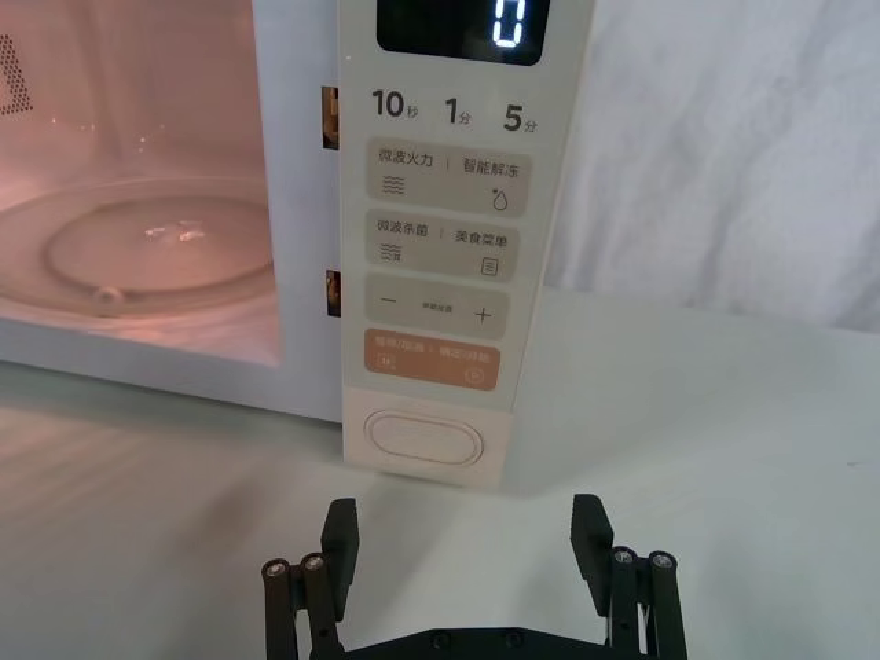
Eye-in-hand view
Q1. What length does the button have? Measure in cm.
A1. 6 cm

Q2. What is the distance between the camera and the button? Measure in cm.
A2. 26 cm

